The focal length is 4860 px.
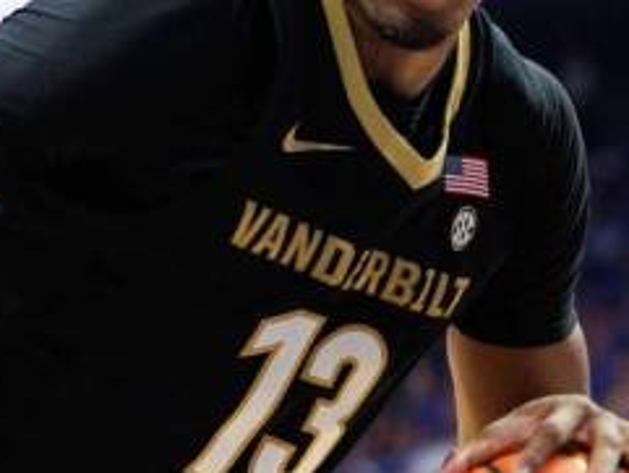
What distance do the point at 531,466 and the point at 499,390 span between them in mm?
476

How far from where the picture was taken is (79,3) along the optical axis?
17.9ft

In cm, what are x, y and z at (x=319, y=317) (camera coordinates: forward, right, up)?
(584, 1, -10)

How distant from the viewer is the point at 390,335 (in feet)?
19.9

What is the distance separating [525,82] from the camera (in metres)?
6.43

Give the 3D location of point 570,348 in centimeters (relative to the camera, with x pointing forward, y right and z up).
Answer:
(690, 36, -16)

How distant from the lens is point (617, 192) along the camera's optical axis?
3678 centimetres

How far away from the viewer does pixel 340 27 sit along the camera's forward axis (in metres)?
5.80

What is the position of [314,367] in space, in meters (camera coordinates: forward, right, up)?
(5.91, 0.00, -0.16)

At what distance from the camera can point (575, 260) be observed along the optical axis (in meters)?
6.77

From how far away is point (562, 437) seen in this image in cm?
651

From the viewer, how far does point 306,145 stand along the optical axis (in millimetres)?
5734

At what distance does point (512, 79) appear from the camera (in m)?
6.37
